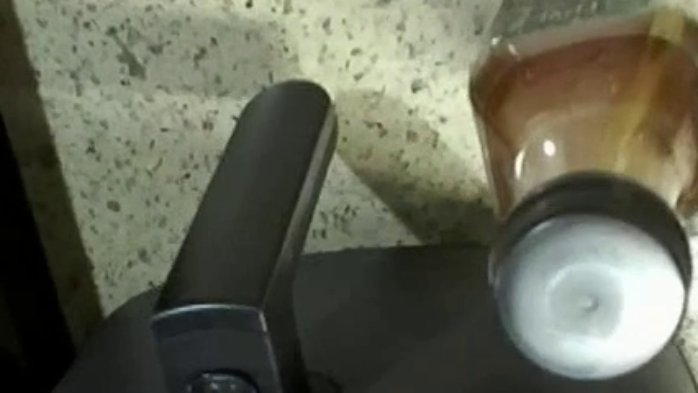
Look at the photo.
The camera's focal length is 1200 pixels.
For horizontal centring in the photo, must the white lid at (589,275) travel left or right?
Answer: left
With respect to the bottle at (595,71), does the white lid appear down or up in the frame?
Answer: down
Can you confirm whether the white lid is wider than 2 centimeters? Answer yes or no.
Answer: yes
